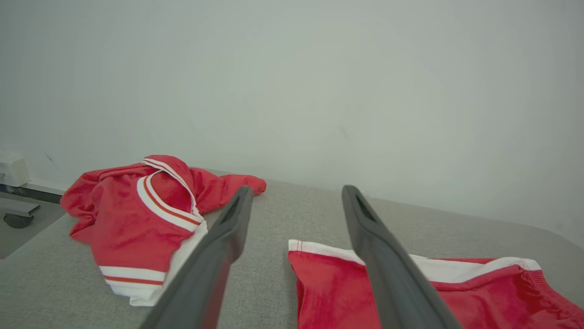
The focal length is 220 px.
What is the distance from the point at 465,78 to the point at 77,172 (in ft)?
3.668

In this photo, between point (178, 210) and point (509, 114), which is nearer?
point (178, 210)

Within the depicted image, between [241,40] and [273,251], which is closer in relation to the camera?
[273,251]

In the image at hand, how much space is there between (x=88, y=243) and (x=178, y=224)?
0.386ft

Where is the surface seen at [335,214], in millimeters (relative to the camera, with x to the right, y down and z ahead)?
(72, 91, 366)

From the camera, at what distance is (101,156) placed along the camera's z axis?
642mm

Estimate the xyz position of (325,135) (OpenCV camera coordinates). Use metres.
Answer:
(0.092, -0.062, 0.606)

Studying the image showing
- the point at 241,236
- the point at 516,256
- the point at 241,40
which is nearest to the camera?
the point at 241,236

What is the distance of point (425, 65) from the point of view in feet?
1.752

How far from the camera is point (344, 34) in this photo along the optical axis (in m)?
0.512

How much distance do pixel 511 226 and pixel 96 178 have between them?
2.552ft

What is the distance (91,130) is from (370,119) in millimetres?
768

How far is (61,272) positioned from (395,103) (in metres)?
0.662

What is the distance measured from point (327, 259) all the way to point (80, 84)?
732 millimetres

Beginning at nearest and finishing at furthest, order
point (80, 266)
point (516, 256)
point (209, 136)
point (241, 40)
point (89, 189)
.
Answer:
point (80, 266), point (89, 189), point (516, 256), point (241, 40), point (209, 136)

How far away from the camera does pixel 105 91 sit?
569 millimetres

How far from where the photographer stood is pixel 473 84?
21.57 inches

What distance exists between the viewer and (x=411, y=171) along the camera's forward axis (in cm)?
64.5

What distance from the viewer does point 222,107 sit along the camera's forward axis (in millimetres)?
581

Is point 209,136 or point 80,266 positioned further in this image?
point 209,136

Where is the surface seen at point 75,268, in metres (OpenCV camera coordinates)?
(-0.216, 0.110, 0.214)

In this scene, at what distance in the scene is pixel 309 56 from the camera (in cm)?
53.2

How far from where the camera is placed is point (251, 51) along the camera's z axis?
0.529 metres
